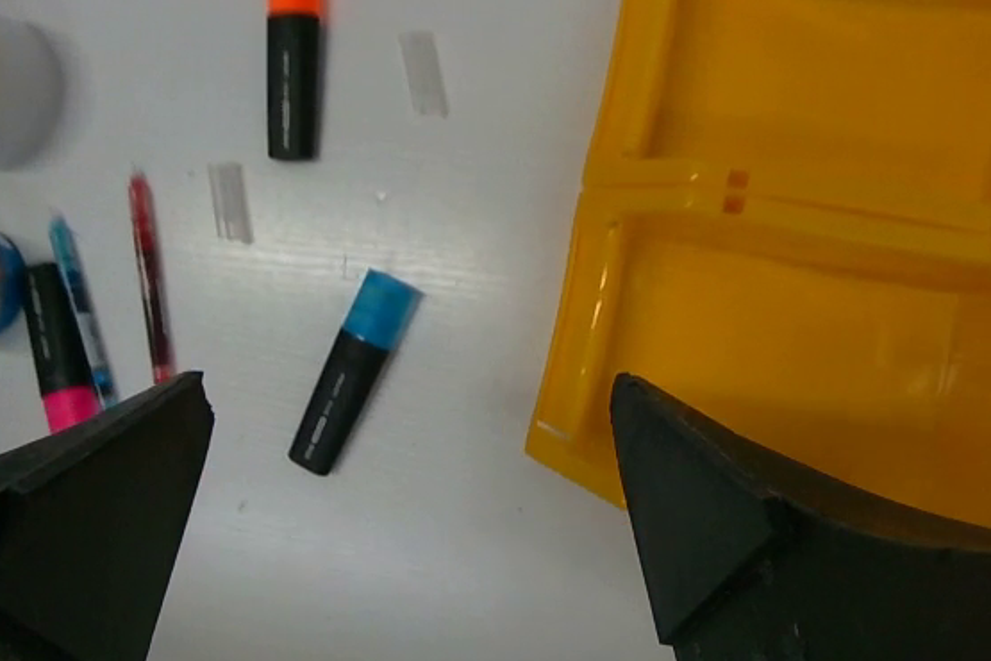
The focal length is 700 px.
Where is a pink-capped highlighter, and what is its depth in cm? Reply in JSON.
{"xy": [65, 374], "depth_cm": 37.5}
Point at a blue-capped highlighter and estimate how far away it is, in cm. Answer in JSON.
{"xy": [386, 302], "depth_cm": 33.8}
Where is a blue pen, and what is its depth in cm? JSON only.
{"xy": [65, 249], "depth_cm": 38.7}
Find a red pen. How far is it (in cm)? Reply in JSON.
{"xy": [140, 190], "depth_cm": 38.1}
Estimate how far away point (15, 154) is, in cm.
38.8
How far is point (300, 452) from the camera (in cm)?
34.8
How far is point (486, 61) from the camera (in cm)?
34.4
